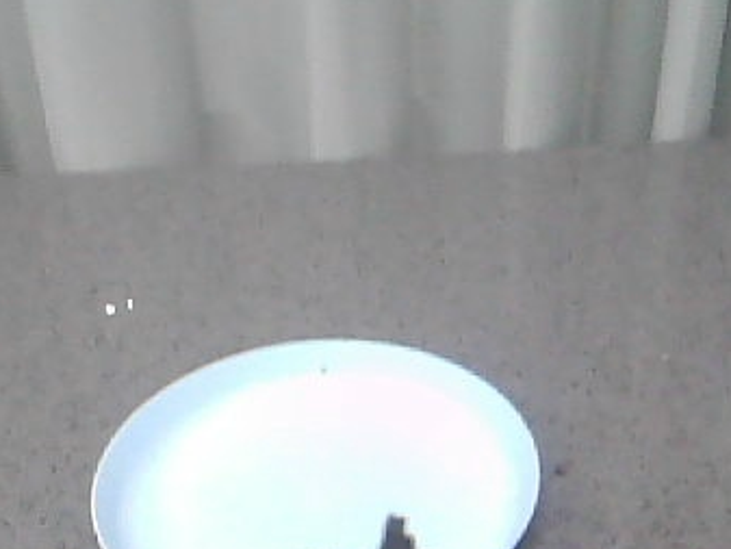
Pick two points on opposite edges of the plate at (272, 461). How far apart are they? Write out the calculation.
True span: about 18.4 cm
Edge pixels: (95, 532), (531, 432)
Apparent span = sqrt((531 - 95)^2 + (532 - 432)^2) = 447 px
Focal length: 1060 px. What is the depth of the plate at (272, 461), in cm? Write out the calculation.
Depth = focal length * true span / apparent span = 1060 * 18.4 / 447 = 43.6 cm
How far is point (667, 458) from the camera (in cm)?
46.6
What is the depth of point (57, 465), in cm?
48.2
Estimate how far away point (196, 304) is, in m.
0.585
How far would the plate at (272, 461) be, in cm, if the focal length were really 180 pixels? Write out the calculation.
Depth = focal length * true span / apparent span = 180 * 18.4 / 447 = 7.4 cm
